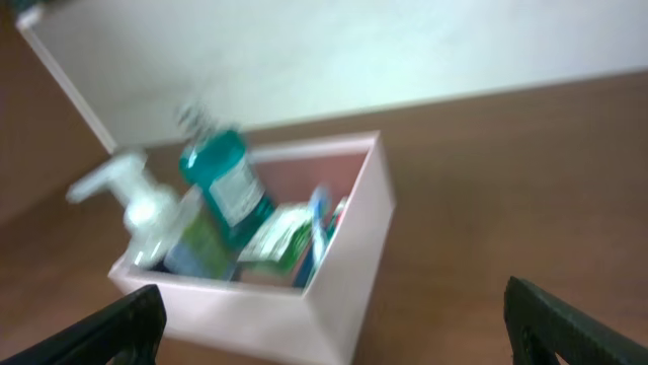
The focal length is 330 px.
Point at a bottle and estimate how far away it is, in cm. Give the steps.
Position in the image: (215, 163)
Opposite edges: (199, 186), (247, 157)
Size in pixels = √((247 − 199)² + (186 − 157)²) = 56 px
True size ≈ 6.3 cm
Distance from the camera = focal length × true size ÷ size in pixels = 330 × 6.3 ÷ 56 = 37.1 cm
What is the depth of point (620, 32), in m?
0.444
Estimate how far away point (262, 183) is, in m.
0.416
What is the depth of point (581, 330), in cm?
6.6
